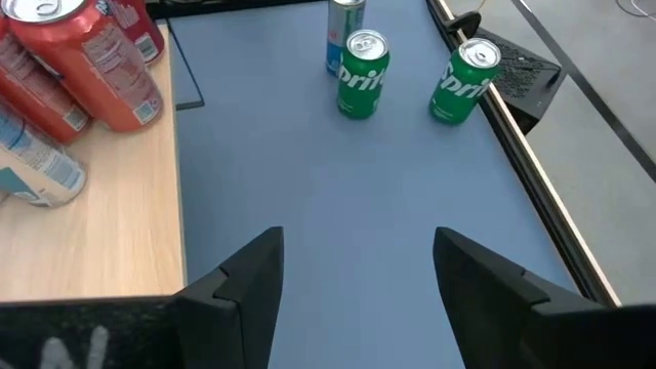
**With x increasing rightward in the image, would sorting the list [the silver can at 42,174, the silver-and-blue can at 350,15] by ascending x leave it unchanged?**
yes

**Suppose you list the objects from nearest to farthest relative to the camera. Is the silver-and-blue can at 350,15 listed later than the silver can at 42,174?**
yes

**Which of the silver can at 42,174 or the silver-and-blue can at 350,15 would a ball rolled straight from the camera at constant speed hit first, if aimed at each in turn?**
the silver can

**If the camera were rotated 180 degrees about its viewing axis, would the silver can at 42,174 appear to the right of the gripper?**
yes

